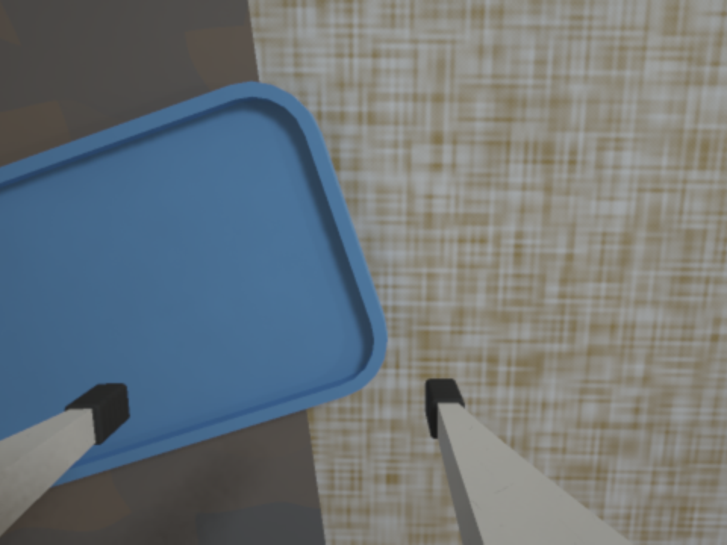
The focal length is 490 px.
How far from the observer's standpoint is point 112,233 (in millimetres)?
252

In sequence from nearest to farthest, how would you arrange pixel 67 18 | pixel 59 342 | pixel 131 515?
pixel 67 18
pixel 59 342
pixel 131 515

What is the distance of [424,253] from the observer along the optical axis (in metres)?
0.249

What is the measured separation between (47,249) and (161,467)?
13.0 cm

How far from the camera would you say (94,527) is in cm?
28.8

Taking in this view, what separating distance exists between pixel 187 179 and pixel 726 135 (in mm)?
263

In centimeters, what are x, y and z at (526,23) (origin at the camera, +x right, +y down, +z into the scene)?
(7.6, -11.6, 22.6)

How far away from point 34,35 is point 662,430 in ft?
1.225

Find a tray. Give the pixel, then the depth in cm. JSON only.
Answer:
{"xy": [140, 283], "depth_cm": 25.6}

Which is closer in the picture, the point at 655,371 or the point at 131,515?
the point at 655,371

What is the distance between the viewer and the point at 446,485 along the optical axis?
0.272 meters

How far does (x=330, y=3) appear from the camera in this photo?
230mm

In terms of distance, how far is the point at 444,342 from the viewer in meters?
0.257

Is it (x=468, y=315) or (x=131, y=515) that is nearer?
(x=468, y=315)

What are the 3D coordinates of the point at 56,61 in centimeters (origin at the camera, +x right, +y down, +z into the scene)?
(-14.5, -10.0, 24.1)

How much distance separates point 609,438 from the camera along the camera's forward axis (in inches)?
10.29

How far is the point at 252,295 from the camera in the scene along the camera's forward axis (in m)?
0.254

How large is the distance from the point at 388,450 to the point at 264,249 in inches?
5.05
